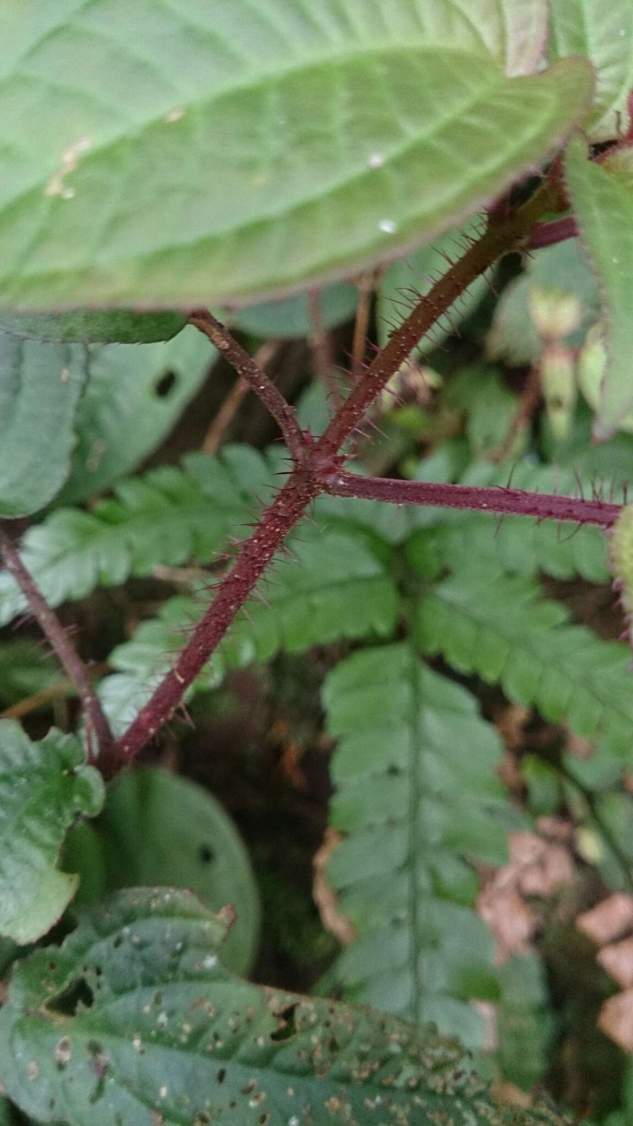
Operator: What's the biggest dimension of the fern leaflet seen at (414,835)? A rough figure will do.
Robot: 8 cm.
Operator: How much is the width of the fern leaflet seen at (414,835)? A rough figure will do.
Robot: 4 cm.
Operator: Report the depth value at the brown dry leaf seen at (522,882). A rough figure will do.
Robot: 26 cm.
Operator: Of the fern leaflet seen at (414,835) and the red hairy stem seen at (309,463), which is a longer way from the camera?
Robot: The fern leaflet.
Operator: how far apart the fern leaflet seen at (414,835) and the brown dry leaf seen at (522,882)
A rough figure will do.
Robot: 6 cm.
